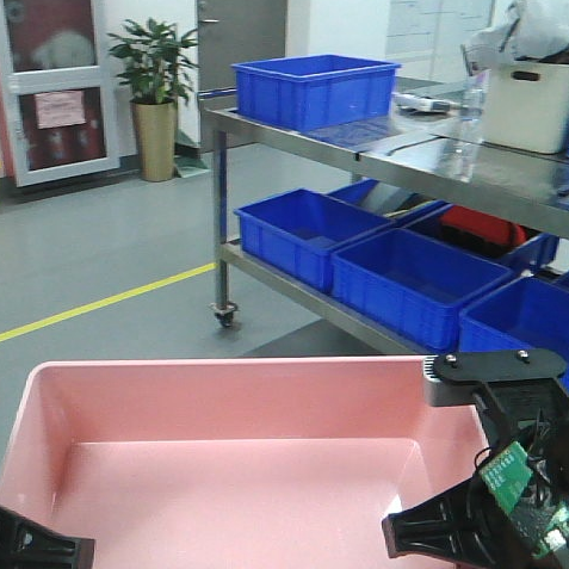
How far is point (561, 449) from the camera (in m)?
0.257
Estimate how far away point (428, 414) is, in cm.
48.6
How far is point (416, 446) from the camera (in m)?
0.504
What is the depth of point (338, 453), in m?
0.499
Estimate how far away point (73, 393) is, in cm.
45.4
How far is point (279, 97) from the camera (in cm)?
189.5
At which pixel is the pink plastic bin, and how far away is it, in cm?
(189, 463), 48.7 cm
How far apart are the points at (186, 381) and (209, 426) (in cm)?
6.2
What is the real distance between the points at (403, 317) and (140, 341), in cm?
111.4
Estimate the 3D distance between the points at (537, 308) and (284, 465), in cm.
142.4
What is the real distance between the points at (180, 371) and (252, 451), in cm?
10.8
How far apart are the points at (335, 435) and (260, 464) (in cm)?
7.0
